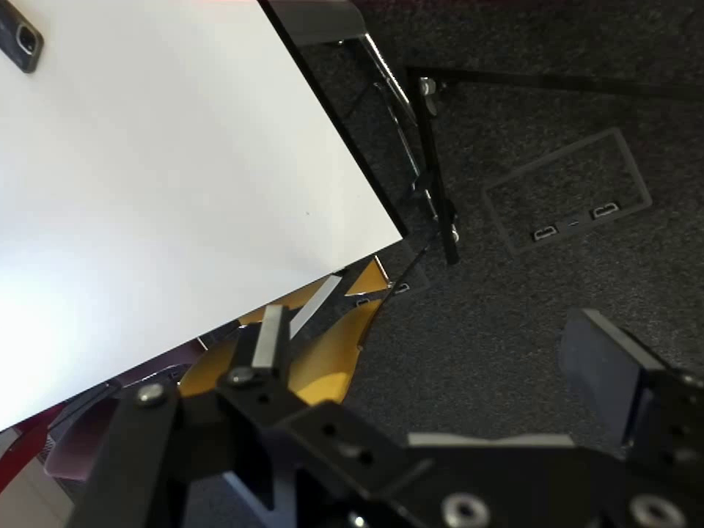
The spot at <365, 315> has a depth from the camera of 960 mm.
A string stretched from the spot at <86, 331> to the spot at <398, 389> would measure 1069 mm.
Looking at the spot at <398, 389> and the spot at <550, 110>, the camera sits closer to the spot at <550, 110>.
